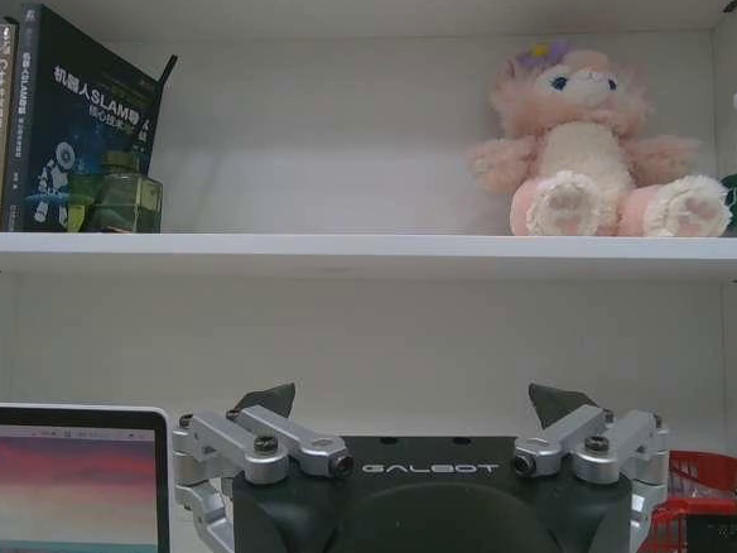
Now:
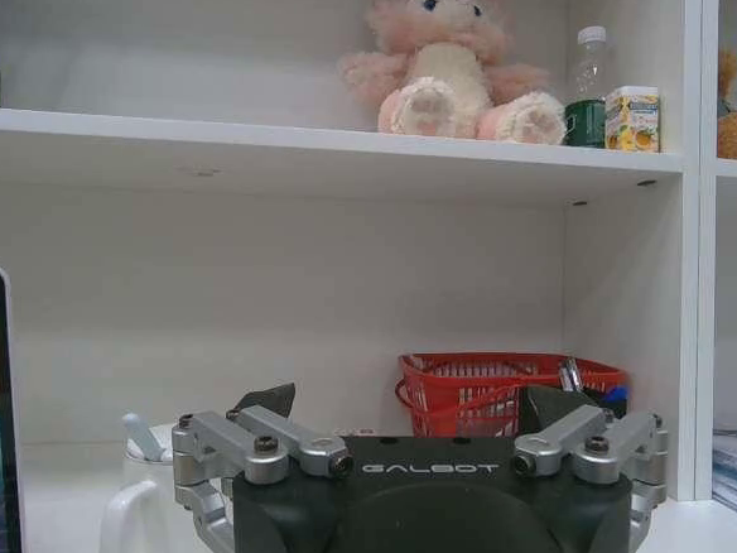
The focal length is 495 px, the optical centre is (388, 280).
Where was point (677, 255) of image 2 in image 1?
out of view
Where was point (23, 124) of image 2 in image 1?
[181, 246]
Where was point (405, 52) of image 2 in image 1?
[534, 134]
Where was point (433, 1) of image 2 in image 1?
[563, 80]
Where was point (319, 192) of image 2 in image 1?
[446, 278]
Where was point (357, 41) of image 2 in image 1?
[481, 120]
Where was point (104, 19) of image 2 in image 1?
[246, 124]
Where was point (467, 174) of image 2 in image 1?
[611, 267]
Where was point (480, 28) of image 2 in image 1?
[616, 102]
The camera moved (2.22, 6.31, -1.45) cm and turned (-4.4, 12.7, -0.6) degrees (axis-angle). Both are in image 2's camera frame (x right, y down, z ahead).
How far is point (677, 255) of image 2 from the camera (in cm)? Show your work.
Match in image 1: out of view, so can't triangulate
Depth by eye: about 49.9 cm
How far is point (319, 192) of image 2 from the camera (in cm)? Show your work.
Match in image 1: (446, 278)
Lens distortion: small
With the camera's turn undone = (446, 278) rotated by (4.4, -12.7, 0.6) degrees = (336, 240)
Shift in y = 240 - 192 = 48 px
Pixels from centre = 240 - 280 = -40 px
Depth = (focal length * move down - pixels from centre * move ahead) / shift = (495 * 6.31 - (-40) * (-1.45)) / 48 = (3123.45 - 58) / 48 = 3065.45 / 48 = 63.9 cm
